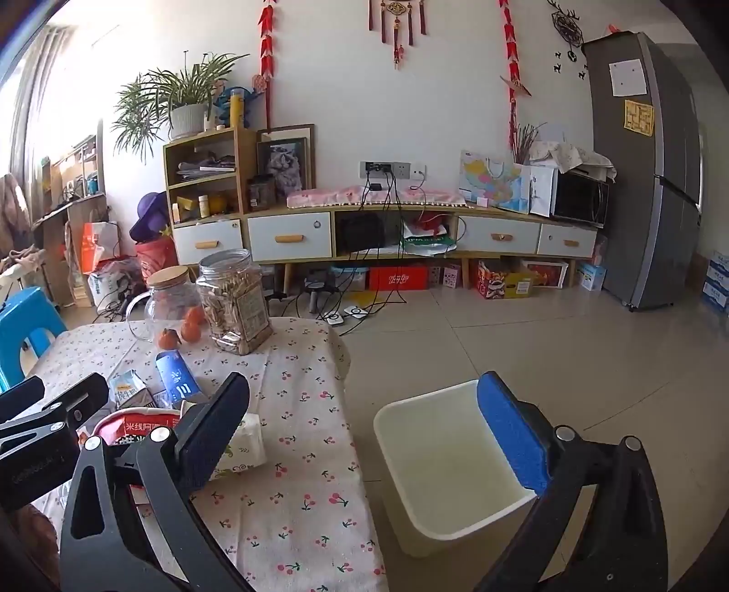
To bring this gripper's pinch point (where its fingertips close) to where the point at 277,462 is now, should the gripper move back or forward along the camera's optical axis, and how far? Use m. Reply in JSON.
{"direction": "forward", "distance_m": 0.121}

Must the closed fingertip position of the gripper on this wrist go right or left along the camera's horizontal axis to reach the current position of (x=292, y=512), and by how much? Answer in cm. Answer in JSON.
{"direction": "left", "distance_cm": 6.9}

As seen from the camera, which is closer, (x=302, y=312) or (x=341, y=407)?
(x=341, y=407)

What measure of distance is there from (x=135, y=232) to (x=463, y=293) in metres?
1.712

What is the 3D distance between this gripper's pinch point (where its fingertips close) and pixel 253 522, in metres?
0.206

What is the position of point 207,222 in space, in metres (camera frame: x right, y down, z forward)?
(-0.709, -0.341, 1.095)

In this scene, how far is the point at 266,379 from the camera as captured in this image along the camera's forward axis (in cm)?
36.5

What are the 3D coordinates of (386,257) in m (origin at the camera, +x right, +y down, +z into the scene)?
(0.092, -0.172, 1.213)

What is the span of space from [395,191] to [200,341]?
1006mm

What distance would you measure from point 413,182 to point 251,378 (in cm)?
126.7

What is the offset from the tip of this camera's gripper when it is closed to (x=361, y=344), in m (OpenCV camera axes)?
(-0.013, 0.128, 0.844)

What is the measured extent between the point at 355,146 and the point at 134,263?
4.971ft

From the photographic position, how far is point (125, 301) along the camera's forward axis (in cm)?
114.4

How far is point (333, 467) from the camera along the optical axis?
0.253 meters

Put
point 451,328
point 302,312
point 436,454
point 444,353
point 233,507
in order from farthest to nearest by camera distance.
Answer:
1. point 302,312
2. point 451,328
3. point 444,353
4. point 436,454
5. point 233,507

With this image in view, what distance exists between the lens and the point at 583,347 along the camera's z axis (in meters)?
0.870

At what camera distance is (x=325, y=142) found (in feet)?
4.087

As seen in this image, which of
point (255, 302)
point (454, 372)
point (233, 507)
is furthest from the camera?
point (454, 372)

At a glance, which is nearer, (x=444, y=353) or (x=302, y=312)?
(x=444, y=353)

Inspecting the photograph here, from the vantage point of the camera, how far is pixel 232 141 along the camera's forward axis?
3.838 ft

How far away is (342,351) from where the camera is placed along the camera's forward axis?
58.9cm

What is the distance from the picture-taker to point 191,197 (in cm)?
110.2

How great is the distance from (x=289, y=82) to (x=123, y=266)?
144.4 cm

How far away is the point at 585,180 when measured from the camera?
1.035 meters

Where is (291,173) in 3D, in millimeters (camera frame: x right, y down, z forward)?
(-367, -623, 1284)

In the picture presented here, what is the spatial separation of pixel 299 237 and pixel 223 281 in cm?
81.6

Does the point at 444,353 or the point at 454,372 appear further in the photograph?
the point at 444,353
